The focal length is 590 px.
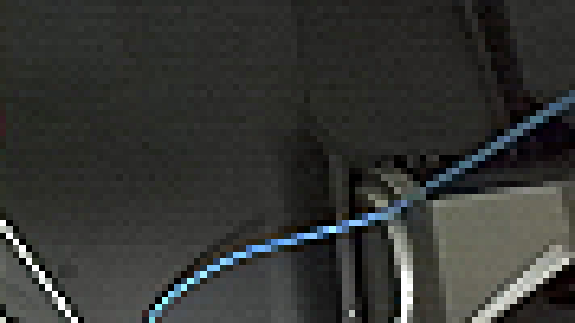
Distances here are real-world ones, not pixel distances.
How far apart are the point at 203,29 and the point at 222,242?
15.5 centimetres

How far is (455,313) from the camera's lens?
1.119 ft

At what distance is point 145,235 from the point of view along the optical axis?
1.260 feet

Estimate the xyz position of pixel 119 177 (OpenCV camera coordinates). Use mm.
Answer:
(-114, 11, 388)

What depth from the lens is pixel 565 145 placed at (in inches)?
19.81

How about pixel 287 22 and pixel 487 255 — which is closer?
pixel 487 255

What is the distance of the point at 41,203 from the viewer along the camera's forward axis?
37.3 cm

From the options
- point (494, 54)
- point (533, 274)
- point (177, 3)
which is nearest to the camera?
point (533, 274)

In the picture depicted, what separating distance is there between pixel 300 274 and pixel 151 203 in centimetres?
11.0

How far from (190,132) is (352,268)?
0.460ft

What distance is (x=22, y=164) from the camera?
1.227ft

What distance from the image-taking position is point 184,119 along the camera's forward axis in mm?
406

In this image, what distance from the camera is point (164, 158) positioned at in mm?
397

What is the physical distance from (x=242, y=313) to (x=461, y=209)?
6.00 inches

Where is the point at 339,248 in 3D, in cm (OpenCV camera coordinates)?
(3.2, 5.6, 38.7)

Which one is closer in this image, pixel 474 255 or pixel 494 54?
pixel 474 255

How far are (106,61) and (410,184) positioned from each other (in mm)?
219

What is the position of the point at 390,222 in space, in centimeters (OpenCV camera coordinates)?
(6.1, 3.6, 36.5)

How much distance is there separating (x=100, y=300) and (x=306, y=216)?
14.8 centimetres

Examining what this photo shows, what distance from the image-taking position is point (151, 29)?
0.413 metres

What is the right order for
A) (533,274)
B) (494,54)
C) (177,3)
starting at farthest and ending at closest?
(494,54) > (177,3) > (533,274)

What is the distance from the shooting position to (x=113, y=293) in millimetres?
372

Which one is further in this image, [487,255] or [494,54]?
[494,54]
